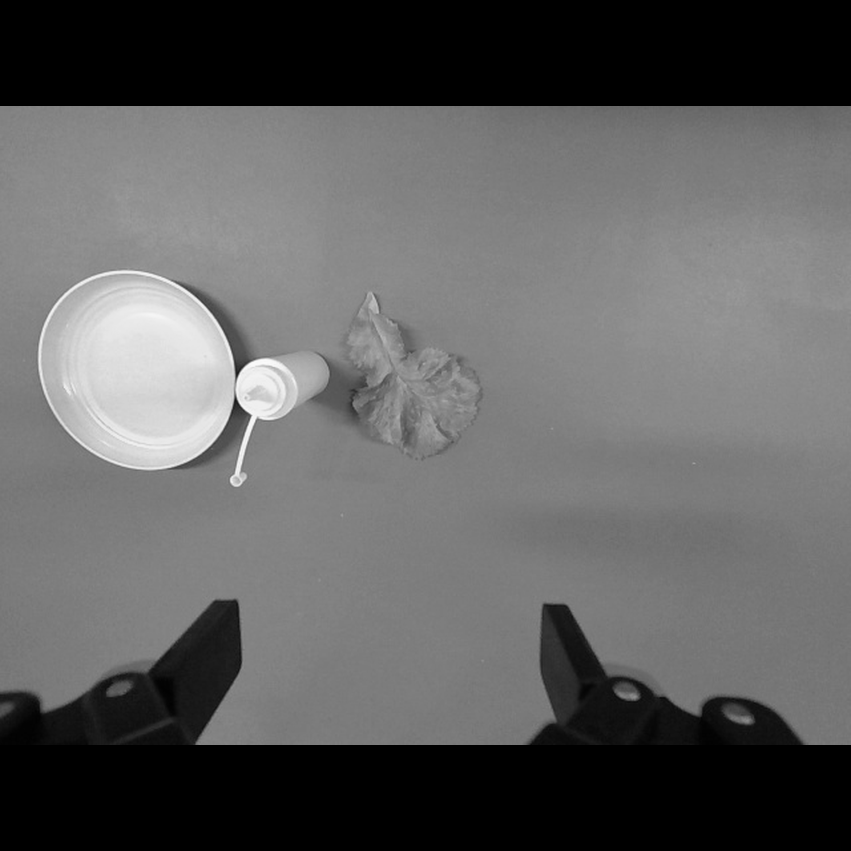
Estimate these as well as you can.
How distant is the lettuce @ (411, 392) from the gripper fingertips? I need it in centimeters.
37.3
